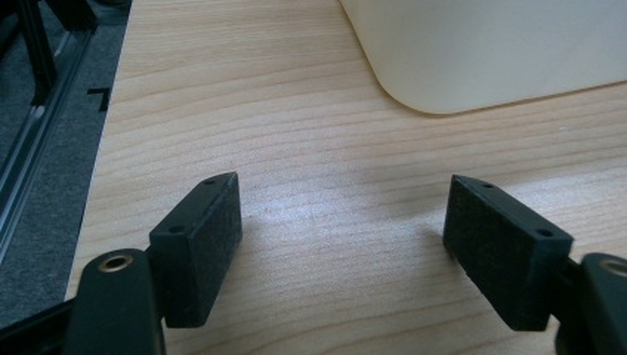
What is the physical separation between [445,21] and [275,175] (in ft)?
0.24

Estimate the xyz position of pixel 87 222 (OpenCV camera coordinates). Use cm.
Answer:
(-7.6, 1.5, 10.7)

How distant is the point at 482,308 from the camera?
96 mm

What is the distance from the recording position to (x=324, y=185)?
116mm

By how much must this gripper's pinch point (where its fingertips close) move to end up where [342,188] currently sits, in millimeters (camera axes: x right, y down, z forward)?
(1, -4, 1)

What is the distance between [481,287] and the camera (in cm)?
7.7

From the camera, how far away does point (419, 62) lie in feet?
0.36

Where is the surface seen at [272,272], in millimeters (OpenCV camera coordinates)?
(-13, 30, 100)

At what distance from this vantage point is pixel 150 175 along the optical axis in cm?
11.7

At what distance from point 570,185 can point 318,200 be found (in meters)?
0.09

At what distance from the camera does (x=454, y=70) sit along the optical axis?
10.6 cm

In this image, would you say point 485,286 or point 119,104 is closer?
point 485,286

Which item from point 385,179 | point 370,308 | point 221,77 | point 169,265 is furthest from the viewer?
point 221,77

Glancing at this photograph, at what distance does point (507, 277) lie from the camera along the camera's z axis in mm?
69

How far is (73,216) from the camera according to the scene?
69.9 centimetres

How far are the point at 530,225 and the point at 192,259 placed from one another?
0.07 meters

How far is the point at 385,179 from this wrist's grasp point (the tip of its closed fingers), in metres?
0.02

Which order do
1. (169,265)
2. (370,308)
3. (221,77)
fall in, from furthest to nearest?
(221,77)
(370,308)
(169,265)

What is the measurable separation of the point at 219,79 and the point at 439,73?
0.09m

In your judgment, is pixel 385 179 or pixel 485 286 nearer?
pixel 485 286

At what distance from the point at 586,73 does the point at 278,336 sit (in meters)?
0.14

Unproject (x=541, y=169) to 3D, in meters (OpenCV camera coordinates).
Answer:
(0.085, -0.003, 0.119)

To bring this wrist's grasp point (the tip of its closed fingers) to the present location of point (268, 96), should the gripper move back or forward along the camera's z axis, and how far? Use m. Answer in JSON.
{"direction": "forward", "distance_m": 0.022}

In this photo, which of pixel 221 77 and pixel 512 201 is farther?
pixel 221 77

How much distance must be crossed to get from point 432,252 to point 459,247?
16mm

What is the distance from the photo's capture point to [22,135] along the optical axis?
2.500 feet

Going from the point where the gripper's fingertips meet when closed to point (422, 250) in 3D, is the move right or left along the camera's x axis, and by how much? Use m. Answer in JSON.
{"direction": "right", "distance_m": 0.026}
